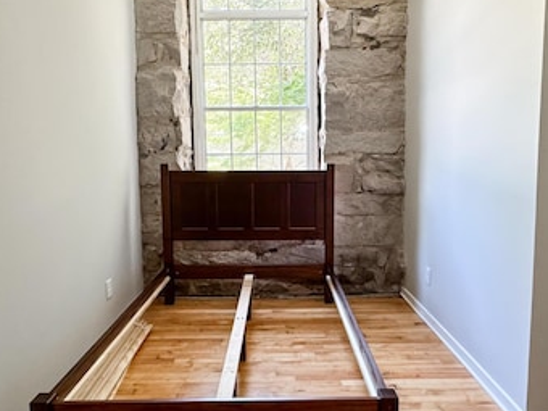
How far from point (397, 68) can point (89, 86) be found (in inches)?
93.1

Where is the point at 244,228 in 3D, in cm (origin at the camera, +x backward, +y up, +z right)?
(-370, -17, -23)

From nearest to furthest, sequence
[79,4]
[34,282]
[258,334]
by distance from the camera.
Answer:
[34,282]
[79,4]
[258,334]

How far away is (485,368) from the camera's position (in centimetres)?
240

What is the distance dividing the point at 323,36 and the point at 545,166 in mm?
2440

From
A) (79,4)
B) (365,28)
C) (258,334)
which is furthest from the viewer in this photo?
(365,28)

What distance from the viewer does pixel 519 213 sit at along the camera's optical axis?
206 cm

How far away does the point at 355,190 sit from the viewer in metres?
3.90

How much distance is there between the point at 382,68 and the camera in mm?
3778

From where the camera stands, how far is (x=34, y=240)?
211cm

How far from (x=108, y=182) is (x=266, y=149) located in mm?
1488

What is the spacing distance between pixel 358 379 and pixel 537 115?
1588mm

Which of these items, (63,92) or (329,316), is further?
(329,316)

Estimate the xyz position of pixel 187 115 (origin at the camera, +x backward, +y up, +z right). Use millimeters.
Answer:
(-4026, 781, -737)

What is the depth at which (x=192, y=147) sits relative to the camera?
164 inches

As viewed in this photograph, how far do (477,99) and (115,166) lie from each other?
2.38m

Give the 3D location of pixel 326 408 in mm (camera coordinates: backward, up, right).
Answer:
(-1683, -721, 189)

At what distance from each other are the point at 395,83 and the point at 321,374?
240cm

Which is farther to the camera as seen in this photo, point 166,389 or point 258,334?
point 258,334

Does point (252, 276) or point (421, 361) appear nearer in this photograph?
point (421, 361)

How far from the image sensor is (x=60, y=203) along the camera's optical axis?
7.83 ft

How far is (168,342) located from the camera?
120 inches

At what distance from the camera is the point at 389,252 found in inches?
155
